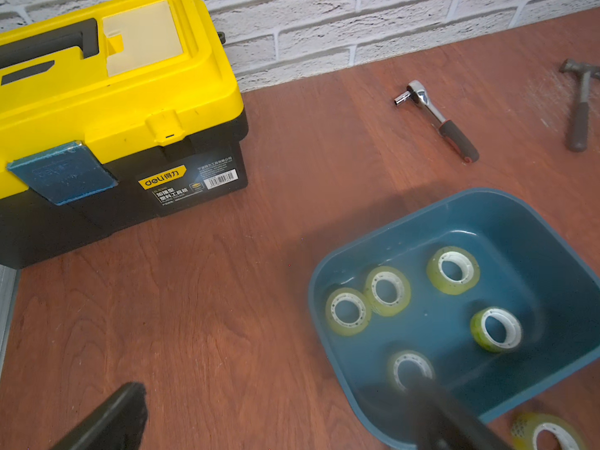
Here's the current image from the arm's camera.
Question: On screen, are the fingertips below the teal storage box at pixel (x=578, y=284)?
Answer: Yes

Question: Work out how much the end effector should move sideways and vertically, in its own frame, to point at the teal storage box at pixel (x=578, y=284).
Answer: 27.3 centimetres right and 6.9 centimetres down

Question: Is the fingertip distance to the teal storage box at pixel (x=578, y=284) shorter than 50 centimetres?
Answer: Yes

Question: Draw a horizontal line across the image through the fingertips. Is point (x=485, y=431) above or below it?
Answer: Below

